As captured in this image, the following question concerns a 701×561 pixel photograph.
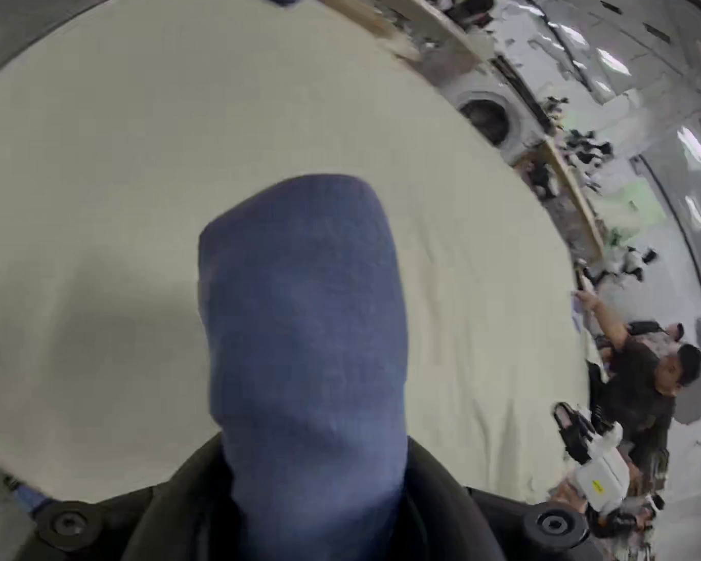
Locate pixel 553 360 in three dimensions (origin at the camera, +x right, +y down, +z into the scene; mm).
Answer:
(598, 224, 707)

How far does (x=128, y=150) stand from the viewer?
0.731 feet

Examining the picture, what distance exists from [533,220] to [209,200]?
1120mm

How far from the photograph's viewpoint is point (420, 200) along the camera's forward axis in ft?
1.542

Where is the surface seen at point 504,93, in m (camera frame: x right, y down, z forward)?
(0.814, -0.931, 1.168)

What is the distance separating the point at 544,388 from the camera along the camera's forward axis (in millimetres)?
622

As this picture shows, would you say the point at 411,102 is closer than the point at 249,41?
No

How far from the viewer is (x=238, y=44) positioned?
1.124ft

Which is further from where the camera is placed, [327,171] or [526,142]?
[526,142]

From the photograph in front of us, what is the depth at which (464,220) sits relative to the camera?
1.825 ft

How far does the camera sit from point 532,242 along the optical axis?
2.827 ft

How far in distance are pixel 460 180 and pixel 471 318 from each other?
33.2 centimetres

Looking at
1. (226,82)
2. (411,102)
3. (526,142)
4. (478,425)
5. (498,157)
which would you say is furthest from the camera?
(526,142)

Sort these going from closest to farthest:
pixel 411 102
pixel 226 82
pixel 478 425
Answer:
pixel 226 82 → pixel 478 425 → pixel 411 102

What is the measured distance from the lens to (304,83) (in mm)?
398

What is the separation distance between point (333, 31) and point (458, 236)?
589 millimetres

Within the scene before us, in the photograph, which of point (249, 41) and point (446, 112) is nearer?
point (249, 41)

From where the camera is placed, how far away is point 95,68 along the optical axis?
20.2cm

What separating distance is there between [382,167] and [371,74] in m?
0.317

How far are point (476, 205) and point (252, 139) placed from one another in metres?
0.516

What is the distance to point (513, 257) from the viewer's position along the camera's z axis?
68.2 centimetres

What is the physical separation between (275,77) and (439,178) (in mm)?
357

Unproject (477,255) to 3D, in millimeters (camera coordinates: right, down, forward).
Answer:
(249, -49, 542)
